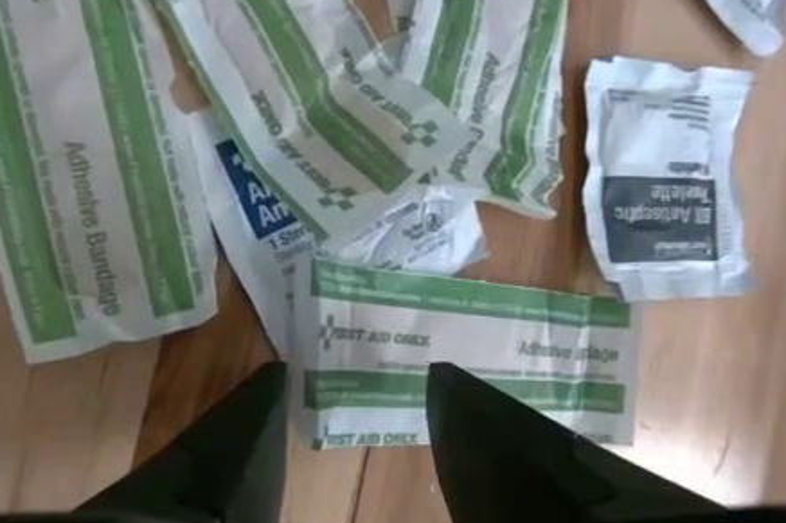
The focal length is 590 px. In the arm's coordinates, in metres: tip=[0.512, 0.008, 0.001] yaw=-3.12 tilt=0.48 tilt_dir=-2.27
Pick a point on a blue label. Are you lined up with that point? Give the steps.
Blue label: at (268, 214)
Going straight down, the gripper lands at: (357, 377)
Gap right in the image ≈ -0.017 m
Gap up in the image ≈ 0.030 m
Image right, in the arm's axes = (cos(yaw), sin(yaw)) = (cos(-3.12), sin(-3.12)) = (-1.000, -0.022)
Image up, in the arm's axes = (-sin(yaw), cos(yaw)) = (0.022, -1.000)
Move = gap right × image right + gap up × image up = -0.017 × (-1.000, -0.022) + 0.030 × (0.022, -1.000) = (0.018, -0.030) m
Target = tip + move = (0.512, 0.008) + (0.018, -0.030) = (0.530, -0.022) m
Distance to move = √(0.018² + (-0.030)²) = 0.035 m
Lined up (within 0.02 m)? 0.035 ≥ 0.02, so no
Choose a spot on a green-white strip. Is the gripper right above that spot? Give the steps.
Green-white strip: at (344, 283)
Going straight down, the gripper lands at: (357, 377)
Gap right in the image ≈ -0.003 m
Gap up in the image ≈ 0.018 m
Image right, in the arm's axes = (cos(yaw), sin(yaw)) = (cos(-3.12), sin(-3.12)) = (-1.000, -0.022)
Image up, in the arm's axes = (-sin(yaw), cos(yaw)) = (0.022, -1.000)
Move = gap right × image right + gap up × image up = -0.003 × (-1.000, -0.022) + 0.018 × (0.022, -1.000) = (0.003, -0.018) m
Target = tip + move = (0.512, 0.008) + (0.003, -0.018) = (0.515, -0.010) m
Distance to move = √(0.003² + (-0.018)²) = 0.018 m
Lined up (within 0.02 m)? 0.018 < 0.02, so yes
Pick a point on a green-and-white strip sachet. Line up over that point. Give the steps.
Green-and-white strip sachet: at (56, 47)
Going straight down, the gripper lands at: (357, 377)
Gap right in the image ≈ -0.053 m
Gap up in the image ≈ 0.055 m
Image right, in the arm's axes = (cos(yaw), sin(yaw)) = (cos(-3.12), sin(-3.12)) = (-1.000, -0.022)
Image up, in the arm's axes = (-sin(yaw), cos(yaw)) = (0.022, -1.000)
Move = gap right × image right + gap up × image up = -0.053 × (-1.000, -0.022) + 0.055 × (0.022, -1.000) = (0.054, -0.054) m
Target = tip + move = (0.512, 0.008) + (0.054, -0.054) = (0.566, -0.046) m
Distance to move = √(0.054² + (-0.054)²) = 0.076 m
Lined up before the move (within 0.02 m)? 0.076 ≥ 0.02, so no
